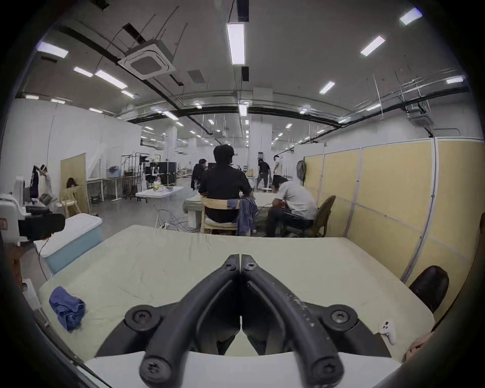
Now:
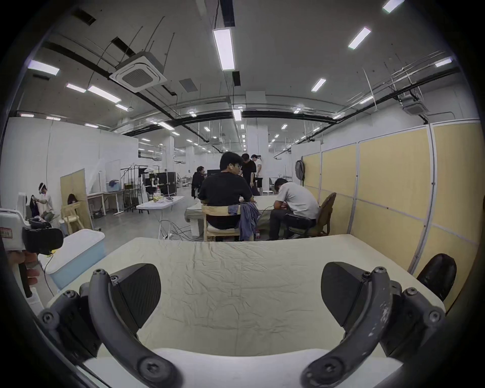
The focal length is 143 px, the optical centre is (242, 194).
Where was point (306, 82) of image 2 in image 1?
[314, 84]
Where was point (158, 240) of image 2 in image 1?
[154, 229]
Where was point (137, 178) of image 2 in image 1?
[138, 166]
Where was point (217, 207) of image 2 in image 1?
[216, 200]
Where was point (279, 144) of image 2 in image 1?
[282, 142]
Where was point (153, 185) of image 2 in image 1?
[153, 174]
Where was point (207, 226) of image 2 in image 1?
[205, 218]
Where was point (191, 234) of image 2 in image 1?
[188, 225]
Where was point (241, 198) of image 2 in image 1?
[241, 193]
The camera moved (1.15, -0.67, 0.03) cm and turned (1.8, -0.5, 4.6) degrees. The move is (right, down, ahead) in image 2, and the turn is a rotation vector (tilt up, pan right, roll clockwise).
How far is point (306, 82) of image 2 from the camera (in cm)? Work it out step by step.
Same point in image 1: (314, 84)
Lens distortion: too large to triangulate
Depth by eye ~ 481.1 cm
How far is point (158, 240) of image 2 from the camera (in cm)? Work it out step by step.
Same point in image 1: (154, 229)
Lens distortion: too large to triangulate
Depth by eye ~ 105.5 cm
